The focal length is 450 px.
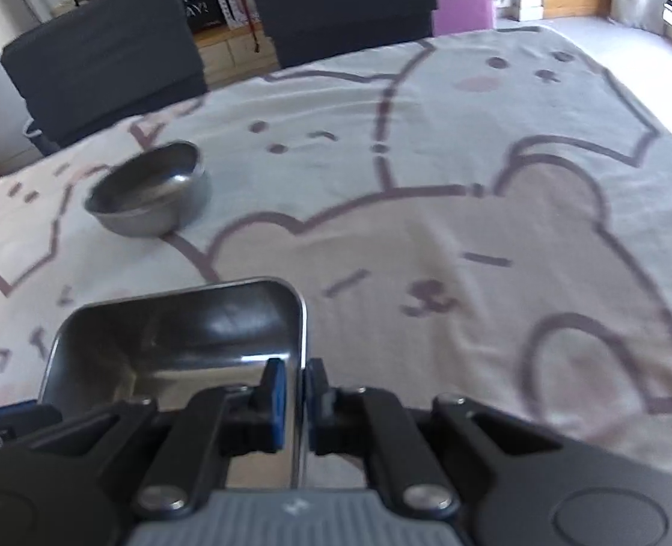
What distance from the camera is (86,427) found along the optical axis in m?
0.074

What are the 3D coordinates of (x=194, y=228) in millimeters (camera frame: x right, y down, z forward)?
(-123, -39, 375)

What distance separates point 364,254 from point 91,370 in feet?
0.683

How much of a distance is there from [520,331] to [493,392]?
4.6 cm

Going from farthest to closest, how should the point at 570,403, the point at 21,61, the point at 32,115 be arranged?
the point at 32,115 > the point at 21,61 > the point at 570,403

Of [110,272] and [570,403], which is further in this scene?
[110,272]

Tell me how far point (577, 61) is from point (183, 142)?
0.453 metres

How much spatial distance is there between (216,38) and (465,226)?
1872 millimetres

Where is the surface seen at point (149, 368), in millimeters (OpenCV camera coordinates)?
(-95, 50, 213)

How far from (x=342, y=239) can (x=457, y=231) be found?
89 millimetres

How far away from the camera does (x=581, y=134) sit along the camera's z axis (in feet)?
1.201

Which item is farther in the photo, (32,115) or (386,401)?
(32,115)

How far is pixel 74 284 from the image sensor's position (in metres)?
0.363

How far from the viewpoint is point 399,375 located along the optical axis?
27.5cm

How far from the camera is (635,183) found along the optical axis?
32.5 centimetres

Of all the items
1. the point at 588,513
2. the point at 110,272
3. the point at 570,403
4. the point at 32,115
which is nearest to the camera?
the point at 588,513

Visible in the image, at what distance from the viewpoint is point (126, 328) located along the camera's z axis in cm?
19.9

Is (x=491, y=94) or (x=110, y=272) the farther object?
(x=491, y=94)

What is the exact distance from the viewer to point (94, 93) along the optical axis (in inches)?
30.58

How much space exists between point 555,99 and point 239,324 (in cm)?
39.3

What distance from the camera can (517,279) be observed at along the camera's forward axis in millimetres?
298

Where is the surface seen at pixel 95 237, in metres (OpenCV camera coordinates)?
(-0.235, -0.034, 0.393)

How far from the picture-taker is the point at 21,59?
65.2cm
